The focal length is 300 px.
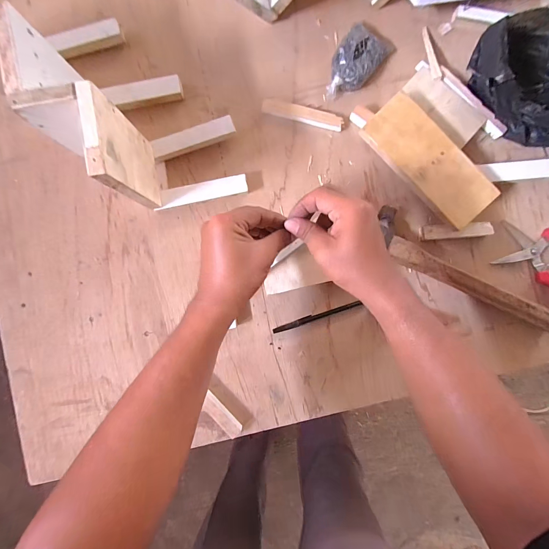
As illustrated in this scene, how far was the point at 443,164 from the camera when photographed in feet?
1.406

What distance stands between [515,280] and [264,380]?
0.409 m

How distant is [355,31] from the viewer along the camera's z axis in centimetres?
45.0

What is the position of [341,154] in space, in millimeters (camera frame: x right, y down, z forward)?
(102, -185, 468)

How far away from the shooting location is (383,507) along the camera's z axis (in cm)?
112.8

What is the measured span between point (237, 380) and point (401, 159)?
1.308 ft

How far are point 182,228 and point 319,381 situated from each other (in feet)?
1.009

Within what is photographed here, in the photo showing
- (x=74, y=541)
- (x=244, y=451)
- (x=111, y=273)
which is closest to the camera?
(x=74, y=541)

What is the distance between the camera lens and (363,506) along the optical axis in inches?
23.75

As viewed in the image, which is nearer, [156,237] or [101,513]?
[101,513]

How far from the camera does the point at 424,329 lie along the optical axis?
0.956 feet

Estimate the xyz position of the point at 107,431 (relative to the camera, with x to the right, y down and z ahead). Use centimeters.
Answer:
(-14.1, 13.3, 25.7)

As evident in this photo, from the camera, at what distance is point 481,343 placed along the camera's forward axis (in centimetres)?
46.1

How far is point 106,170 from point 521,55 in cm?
62.7

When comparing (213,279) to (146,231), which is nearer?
(213,279)

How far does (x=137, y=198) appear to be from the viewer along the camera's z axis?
0.375 metres

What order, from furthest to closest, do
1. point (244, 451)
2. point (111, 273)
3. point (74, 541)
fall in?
point (244, 451), point (111, 273), point (74, 541)

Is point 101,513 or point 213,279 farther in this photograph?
point 213,279

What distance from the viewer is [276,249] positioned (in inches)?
12.89

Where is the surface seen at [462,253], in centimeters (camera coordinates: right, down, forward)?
(28.6, -3.3, 46.5)

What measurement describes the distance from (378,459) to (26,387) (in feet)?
3.871

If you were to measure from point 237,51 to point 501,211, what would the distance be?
0.477 meters

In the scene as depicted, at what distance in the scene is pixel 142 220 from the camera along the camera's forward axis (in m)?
0.453
